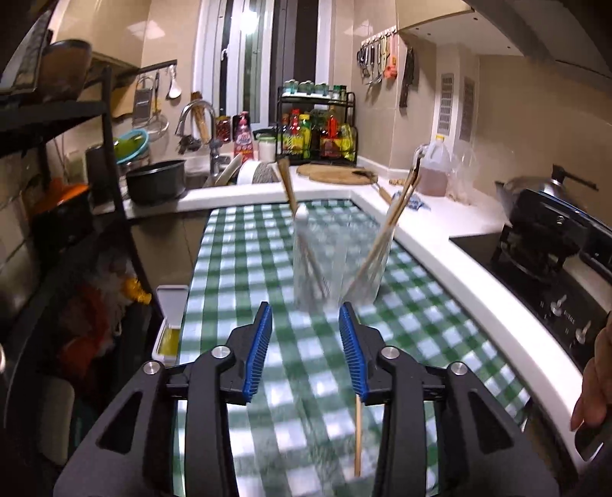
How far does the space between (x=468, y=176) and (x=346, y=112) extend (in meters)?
0.748

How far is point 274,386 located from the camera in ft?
0.837

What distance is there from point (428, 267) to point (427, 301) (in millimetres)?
91

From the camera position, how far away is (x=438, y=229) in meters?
0.550

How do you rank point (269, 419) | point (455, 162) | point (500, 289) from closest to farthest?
point (269, 419) < point (500, 289) < point (455, 162)

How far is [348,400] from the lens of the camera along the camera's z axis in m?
0.239

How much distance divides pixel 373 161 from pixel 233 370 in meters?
1.117

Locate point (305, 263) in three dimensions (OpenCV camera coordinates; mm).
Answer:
(-1, 21, 326)

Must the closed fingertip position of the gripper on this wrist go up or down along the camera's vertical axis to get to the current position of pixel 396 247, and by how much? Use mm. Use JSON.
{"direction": "up", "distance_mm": 38}

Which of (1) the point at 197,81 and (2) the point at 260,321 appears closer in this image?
(2) the point at 260,321

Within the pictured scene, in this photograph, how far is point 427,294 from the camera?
0.411 metres

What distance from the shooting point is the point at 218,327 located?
0.331 meters

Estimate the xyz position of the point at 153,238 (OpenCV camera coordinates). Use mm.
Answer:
(-543, -35, 708)

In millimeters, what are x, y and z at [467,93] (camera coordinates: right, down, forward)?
(675, -651, 648)

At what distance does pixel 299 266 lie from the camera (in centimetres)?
32.9

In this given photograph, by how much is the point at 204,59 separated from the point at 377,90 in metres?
0.969

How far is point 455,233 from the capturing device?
1.762 ft

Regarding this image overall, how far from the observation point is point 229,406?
22.2cm

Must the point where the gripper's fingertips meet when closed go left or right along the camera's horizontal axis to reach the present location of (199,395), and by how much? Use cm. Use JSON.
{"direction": "left", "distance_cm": 3.2}

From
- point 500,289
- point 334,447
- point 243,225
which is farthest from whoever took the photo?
point 243,225

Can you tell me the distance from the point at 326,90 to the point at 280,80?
0.319 meters

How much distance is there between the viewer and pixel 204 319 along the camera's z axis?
34.2 cm

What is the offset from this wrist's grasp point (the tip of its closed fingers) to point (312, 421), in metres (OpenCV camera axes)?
(0.006, 0.163, 0.086)

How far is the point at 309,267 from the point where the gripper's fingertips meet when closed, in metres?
0.199

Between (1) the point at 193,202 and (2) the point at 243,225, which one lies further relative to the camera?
(1) the point at 193,202

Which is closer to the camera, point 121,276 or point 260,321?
point 260,321

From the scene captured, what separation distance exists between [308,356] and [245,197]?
1.877 feet
